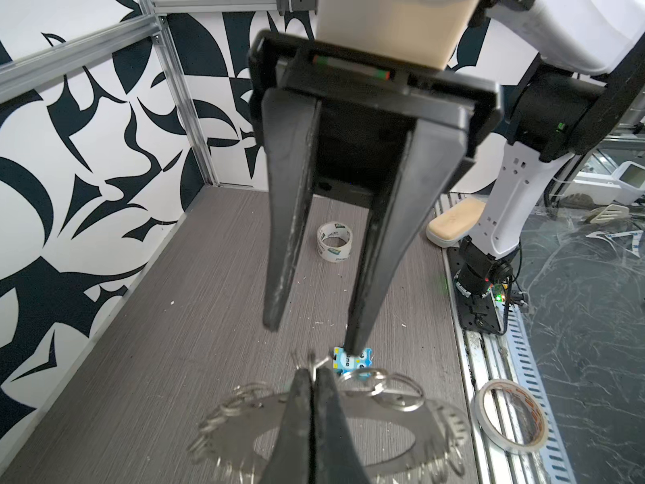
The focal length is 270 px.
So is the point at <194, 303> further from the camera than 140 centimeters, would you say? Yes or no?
No.
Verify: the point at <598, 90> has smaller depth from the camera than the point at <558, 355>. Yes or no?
Yes.
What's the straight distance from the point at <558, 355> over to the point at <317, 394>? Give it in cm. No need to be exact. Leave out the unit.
63
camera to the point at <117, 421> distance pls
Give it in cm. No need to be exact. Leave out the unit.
45
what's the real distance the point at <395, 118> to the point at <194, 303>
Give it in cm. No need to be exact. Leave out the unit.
61
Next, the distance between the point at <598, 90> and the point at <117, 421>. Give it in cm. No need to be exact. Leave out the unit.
78
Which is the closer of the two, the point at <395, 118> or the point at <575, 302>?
point at <395, 118>
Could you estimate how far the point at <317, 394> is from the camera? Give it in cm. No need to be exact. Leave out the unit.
8
